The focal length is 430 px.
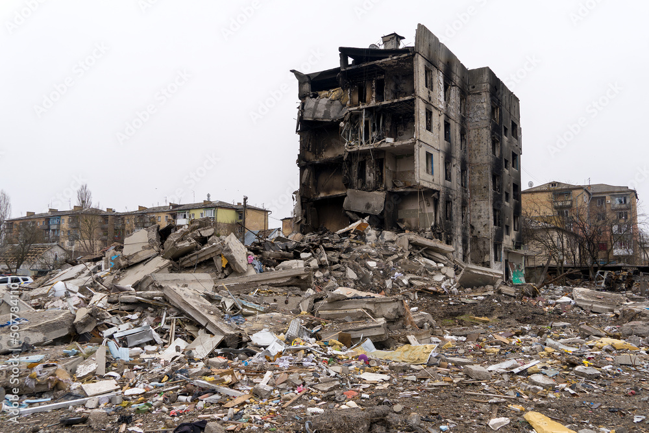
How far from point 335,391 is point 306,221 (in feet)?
72.5

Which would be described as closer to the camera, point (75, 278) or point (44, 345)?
point (44, 345)

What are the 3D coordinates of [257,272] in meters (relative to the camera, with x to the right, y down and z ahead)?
(-2.01, 1.69, 12.93)

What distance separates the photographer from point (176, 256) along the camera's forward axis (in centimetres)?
1275

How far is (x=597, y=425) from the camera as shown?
14.8ft

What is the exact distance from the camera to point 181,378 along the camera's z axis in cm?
573

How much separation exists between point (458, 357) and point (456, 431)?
10.9ft

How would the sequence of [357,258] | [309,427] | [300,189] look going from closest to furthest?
[309,427], [357,258], [300,189]

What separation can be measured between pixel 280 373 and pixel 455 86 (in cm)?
2603

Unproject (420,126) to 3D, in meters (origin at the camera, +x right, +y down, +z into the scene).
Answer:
(5.22, -4.92, 23.34)

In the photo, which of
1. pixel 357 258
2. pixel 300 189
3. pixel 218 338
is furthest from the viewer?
pixel 300 189

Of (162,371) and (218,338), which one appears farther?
(218,338)

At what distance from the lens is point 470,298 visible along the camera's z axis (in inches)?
590

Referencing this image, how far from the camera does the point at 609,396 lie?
17.8 ft

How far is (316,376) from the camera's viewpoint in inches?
236

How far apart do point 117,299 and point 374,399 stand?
20.4ft

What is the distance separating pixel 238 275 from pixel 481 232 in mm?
20923

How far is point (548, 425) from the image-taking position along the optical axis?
14.3 feet

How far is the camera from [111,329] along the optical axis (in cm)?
751

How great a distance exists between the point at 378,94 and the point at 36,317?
21.6 m

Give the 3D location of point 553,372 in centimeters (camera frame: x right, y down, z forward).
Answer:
(337, 230, 631)

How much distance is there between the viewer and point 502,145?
31078 mm
